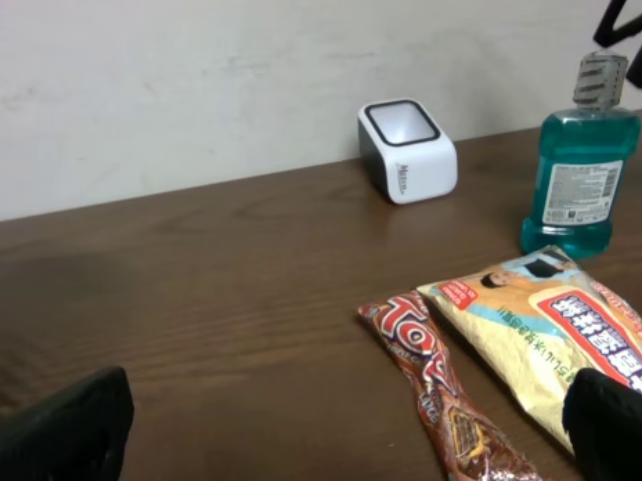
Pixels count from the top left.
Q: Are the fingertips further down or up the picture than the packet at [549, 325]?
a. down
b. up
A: a.
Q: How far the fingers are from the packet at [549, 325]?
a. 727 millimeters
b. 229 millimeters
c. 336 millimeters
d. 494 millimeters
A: b.
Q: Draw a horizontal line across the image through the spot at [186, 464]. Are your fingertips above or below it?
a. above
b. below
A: a.
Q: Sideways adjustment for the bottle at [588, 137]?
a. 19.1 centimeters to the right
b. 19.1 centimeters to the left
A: a.
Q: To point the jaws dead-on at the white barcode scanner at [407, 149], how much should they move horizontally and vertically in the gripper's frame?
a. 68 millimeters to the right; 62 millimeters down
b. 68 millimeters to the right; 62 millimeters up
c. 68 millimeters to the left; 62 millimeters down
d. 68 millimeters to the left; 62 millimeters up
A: a.
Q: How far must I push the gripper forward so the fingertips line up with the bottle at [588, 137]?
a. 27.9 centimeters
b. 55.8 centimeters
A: a.
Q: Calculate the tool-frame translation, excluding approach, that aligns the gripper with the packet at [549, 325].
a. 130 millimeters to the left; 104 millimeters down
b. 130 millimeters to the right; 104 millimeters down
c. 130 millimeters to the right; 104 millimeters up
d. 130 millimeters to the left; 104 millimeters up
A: b.
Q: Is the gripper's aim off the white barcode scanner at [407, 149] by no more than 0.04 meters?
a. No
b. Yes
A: a.
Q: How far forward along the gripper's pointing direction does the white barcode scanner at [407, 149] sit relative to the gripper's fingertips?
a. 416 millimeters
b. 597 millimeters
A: a.
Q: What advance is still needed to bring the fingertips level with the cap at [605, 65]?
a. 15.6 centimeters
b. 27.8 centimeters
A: b.
